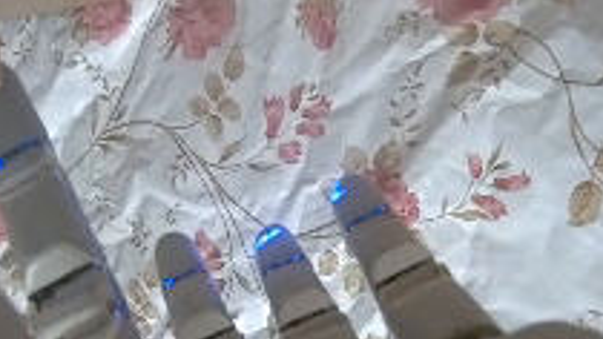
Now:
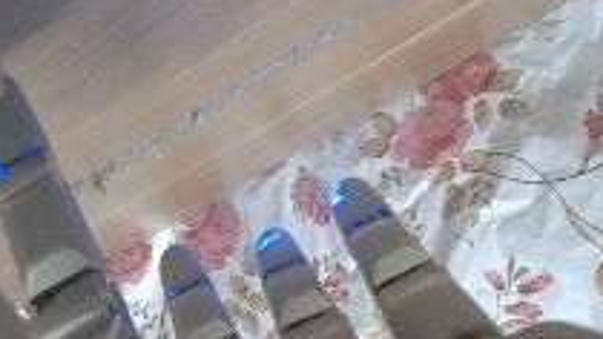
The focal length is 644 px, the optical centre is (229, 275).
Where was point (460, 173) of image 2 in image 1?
[481, 42]
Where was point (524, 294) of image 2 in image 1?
[496, 188]
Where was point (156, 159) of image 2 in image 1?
out of view
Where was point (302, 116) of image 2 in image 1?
out of view
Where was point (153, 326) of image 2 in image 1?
[112, 96]
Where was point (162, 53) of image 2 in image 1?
out of view
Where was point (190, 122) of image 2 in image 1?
out of view
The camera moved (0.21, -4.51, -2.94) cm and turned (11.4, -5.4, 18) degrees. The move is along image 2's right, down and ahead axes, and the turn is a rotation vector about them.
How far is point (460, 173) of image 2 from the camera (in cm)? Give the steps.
In image 1: (481, 42)
Lens distortion: small, but non-square pixels can throw off triangulation
Depth ≈ 50.0 cm
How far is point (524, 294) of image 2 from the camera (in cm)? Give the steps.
In image 1: (496, 188)
Lens distortion: small, but non-square pixels can throw off triangulation
Depth ≈ 48.4 cm
